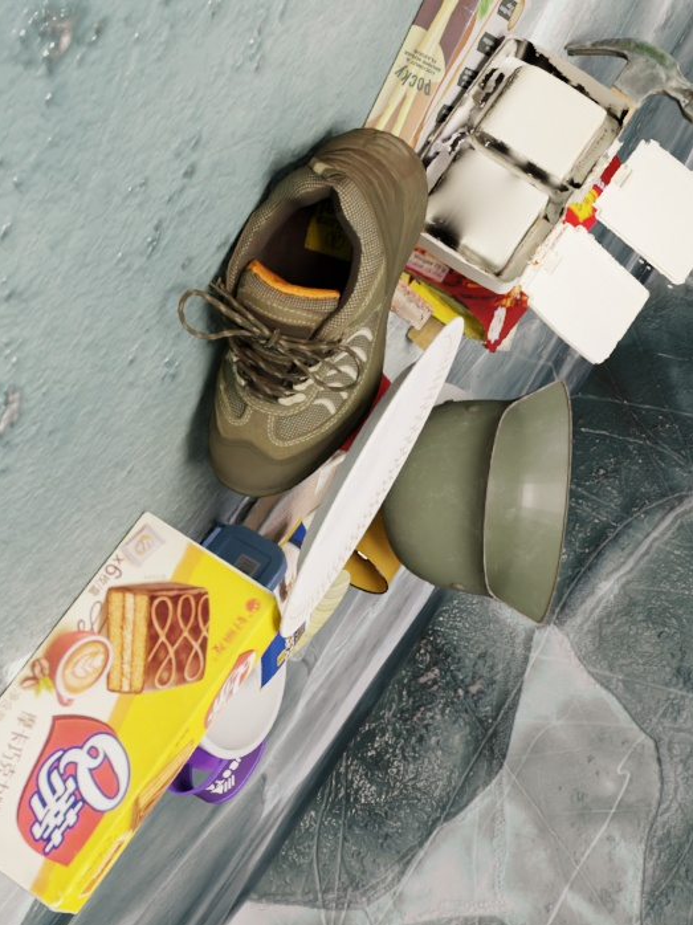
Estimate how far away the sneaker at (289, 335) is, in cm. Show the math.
Edge pixels: (351, 129), (247, 496)
Actual size parallel to the image plane ≈ 21.6 cm
Size in pixels = √((351 − 247)² + (496 − 129)²) = 381 px
Focal length ≈ 1220 px
Distance from the camera = focal length × actual size ÷ size in pixels = 1220 × 21.6 ÷ 381 = 69.2 cm
